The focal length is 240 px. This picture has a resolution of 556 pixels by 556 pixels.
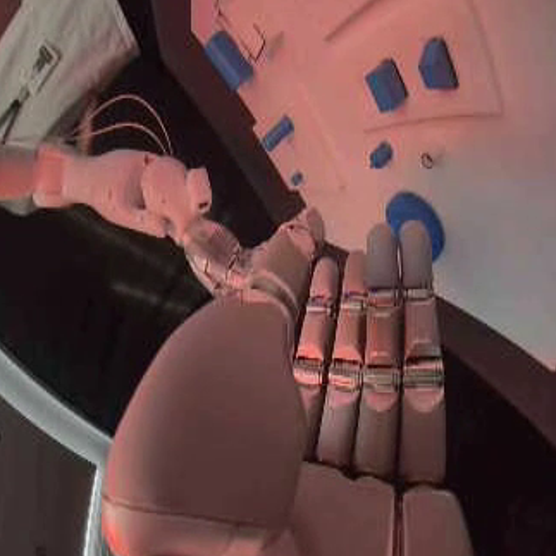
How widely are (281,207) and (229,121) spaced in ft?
0.66

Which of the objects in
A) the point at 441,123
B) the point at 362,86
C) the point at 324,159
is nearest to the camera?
the point at 441,123

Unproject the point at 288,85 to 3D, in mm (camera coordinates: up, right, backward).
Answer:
(170, 12, -228)

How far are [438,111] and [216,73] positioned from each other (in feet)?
1.23

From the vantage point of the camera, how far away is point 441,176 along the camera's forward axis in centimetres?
14.8

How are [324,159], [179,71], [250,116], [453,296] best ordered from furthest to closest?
[179,71]
[250,116]
[324,159]
[453,296]

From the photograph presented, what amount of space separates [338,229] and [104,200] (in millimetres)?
421

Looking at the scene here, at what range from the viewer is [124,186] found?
1.152ft

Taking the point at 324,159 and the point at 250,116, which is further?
the point at 250,116

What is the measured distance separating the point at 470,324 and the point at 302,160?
0.27m

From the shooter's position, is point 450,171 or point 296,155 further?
point 296,155

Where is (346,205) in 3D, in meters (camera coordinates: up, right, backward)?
(0.078, 0.090, -0.300)

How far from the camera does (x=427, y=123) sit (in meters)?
0.13

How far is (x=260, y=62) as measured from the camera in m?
0.23

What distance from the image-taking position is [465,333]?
0.21 metres

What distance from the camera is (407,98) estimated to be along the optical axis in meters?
0.13

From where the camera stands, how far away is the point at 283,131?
0.829 ft

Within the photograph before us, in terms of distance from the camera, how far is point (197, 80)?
434mm

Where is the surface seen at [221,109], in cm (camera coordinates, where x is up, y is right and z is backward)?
(29.4, -11.7, -45.3)

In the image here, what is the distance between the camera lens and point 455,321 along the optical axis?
23.4cm

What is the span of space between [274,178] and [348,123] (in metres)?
0.30

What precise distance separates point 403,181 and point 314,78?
110mm

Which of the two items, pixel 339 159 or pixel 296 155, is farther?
pixel 296 155
